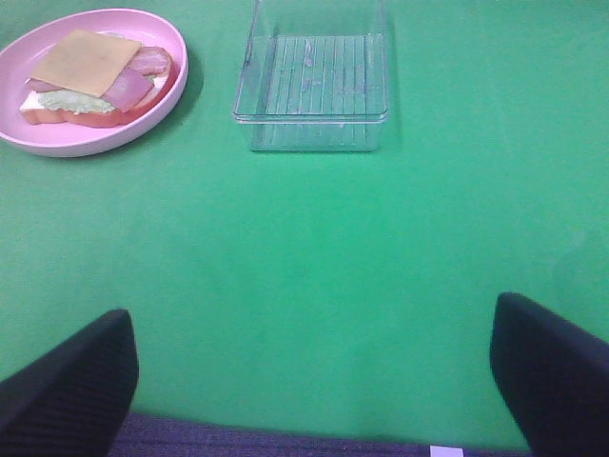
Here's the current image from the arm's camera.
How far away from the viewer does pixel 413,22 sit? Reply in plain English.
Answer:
About 51.7cm from the camera.
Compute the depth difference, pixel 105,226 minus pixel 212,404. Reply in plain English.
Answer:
Roughly 8.6cm.
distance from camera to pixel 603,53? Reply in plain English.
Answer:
46.9cm or so.
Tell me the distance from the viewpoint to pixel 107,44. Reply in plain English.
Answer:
About 48.5cm from the camera.
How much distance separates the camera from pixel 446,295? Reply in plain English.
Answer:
Roughly 34.1cm.
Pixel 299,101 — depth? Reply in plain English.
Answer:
I'd estimate 46.3cm.
